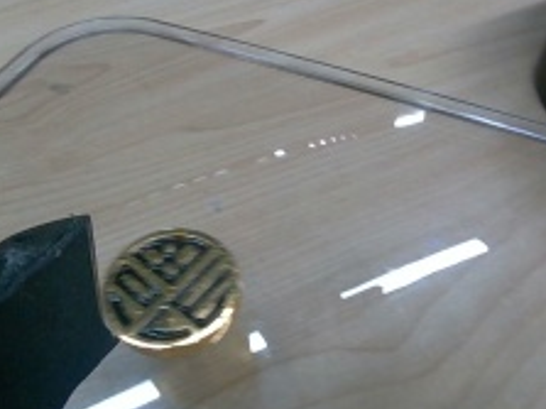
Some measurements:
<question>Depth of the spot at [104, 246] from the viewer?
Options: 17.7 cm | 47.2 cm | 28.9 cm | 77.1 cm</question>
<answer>17.7 cm</answer>
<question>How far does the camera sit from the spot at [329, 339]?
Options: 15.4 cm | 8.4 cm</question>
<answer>15.4 cm</answer>
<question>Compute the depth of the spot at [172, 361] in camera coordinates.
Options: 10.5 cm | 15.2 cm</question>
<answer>15.2 cm</answer>
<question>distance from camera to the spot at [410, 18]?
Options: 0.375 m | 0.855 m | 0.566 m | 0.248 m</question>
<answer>0.248 m</answer>
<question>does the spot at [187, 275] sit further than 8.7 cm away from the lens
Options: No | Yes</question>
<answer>Yes</answer>
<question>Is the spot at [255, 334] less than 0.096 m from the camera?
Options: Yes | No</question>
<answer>No</answer>
